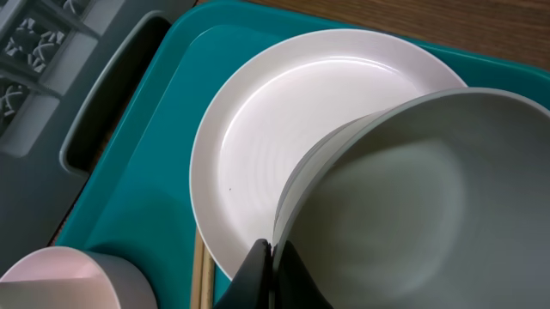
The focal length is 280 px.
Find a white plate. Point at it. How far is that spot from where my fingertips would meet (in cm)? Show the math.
Where the fingertips would meet: pixel (271, 255), depth ≈ 9.5 cm
White plate: pixel (333, 75), depth ≈ 19.6 cm
Forward = object depth − fingertip depth = 19.6 − 9.5 = 10.1 cm
Right of the fingertips ≈ 4.3 cm
Down from the fingertips ≈ -8.9 cm
Distance = √(forward² + right² + down²) = √(10.1² + 4.3² + (-8.9)²) = 14.1 cm
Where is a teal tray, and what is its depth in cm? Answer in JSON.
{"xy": [131, 222], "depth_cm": 22.3}
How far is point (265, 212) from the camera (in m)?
0.191
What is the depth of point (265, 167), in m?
0.198
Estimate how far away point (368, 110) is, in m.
0.186
